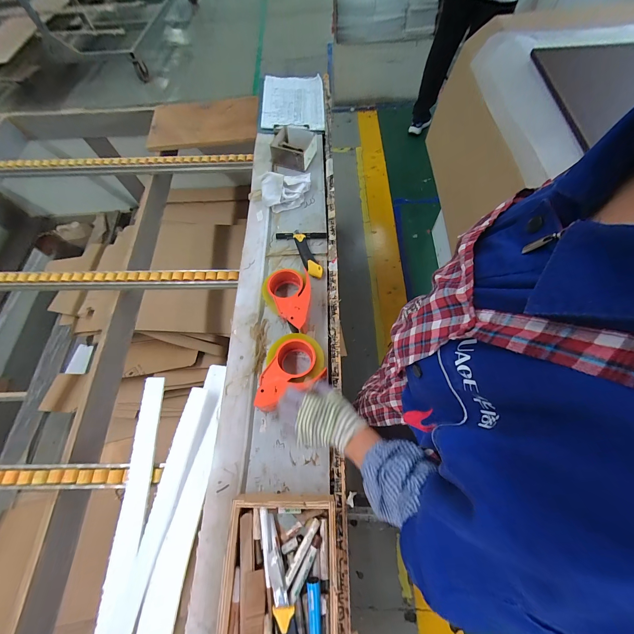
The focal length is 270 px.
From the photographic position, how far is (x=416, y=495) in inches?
12.43

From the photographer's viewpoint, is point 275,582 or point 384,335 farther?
point 384,335

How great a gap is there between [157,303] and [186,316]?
126mm

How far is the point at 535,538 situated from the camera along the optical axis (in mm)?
131

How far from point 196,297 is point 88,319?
23.79 inches

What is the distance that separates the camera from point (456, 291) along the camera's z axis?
0.789ft

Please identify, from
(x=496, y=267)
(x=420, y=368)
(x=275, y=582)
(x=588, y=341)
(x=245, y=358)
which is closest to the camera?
(x=588, y=341)

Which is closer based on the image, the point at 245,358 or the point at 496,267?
the point at 496,267

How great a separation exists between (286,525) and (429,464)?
0.279m

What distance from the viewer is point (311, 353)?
557 mm

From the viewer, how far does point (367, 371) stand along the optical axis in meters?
1.371

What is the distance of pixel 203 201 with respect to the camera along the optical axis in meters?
1.487

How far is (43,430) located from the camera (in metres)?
1.151

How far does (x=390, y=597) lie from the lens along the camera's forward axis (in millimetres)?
1024

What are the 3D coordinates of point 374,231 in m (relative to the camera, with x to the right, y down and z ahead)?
(0.372, -0.554, 1.774)

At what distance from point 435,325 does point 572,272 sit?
4.22 inches

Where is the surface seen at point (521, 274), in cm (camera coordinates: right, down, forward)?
(15.4, -3.2, 20.7)

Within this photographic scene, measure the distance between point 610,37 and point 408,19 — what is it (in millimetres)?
1191

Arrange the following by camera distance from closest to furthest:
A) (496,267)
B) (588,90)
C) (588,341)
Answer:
(588,341), (496,267), (588,90)

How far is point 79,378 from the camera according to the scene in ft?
4.016

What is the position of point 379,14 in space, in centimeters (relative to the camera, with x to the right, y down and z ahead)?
(45.2, -217.7, 197.6)

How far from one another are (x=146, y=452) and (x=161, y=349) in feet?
2.172

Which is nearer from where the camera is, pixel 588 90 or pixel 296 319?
pixel 296 319
